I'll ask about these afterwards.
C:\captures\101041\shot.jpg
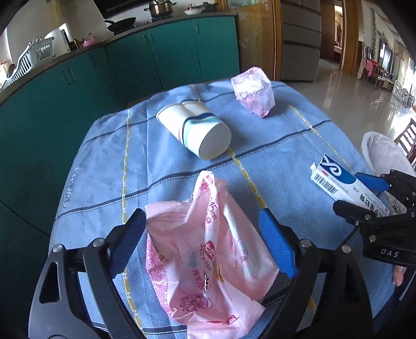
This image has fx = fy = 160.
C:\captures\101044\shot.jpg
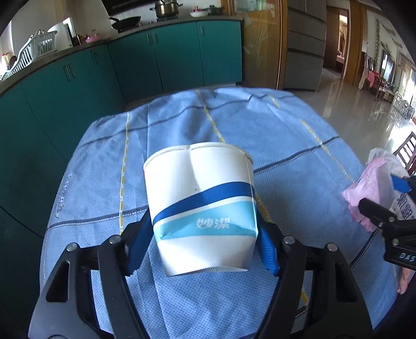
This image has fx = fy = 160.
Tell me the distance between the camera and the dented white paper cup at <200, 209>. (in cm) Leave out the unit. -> 9
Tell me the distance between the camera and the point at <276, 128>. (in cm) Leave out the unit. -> 24
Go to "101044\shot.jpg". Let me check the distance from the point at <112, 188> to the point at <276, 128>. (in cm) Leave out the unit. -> 27
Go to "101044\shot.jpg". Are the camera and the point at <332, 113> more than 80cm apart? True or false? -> true
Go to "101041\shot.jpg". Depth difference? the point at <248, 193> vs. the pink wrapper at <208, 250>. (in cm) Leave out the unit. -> 7
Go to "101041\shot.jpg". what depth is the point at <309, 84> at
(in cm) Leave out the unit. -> 146
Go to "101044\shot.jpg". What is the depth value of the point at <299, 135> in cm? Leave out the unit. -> 23
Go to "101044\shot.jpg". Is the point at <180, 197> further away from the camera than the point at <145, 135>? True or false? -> false
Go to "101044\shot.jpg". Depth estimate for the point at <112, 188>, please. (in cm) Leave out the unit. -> 19
